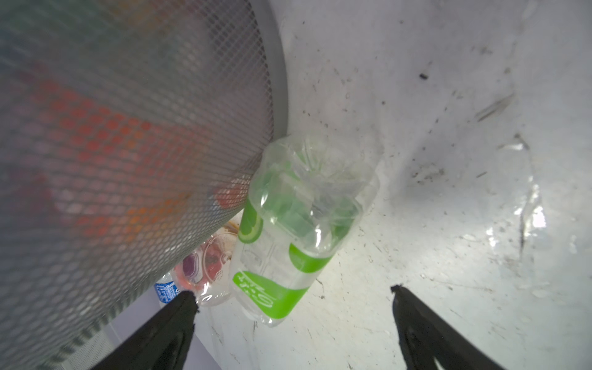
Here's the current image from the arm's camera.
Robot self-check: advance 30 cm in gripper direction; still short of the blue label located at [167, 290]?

no

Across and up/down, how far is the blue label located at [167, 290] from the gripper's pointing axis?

Move the gripper 17.4 cm to the left and 17.7 cm down.

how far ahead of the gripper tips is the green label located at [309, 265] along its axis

Estimated 0.7 cm.

